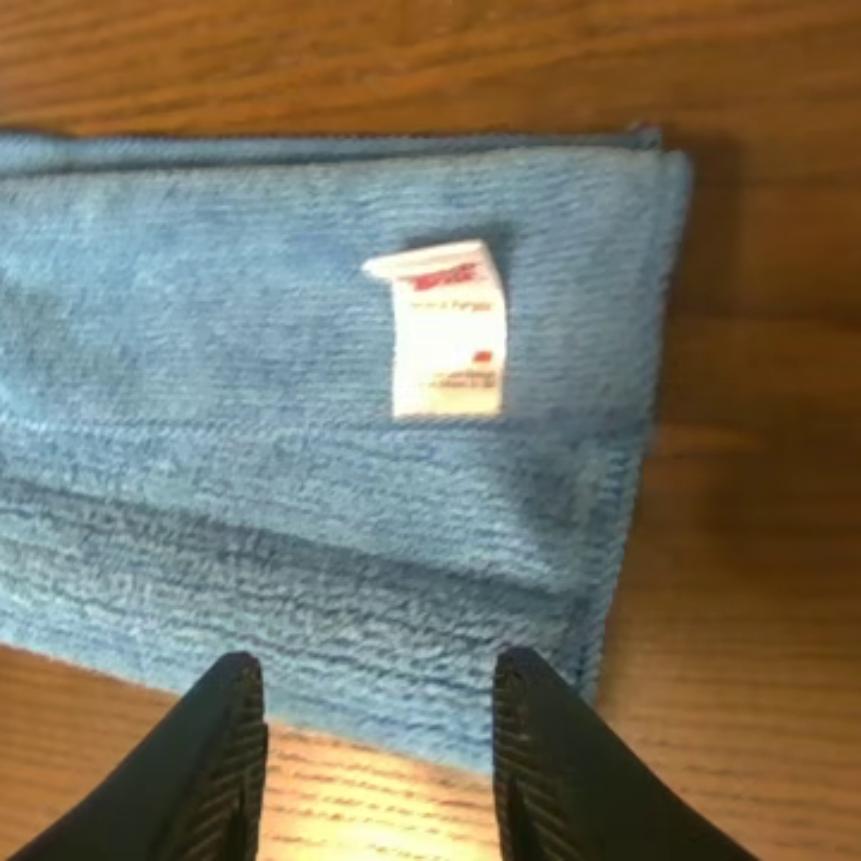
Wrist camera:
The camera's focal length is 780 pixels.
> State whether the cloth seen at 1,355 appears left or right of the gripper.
left
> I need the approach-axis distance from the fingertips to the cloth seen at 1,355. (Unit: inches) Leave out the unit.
3.9
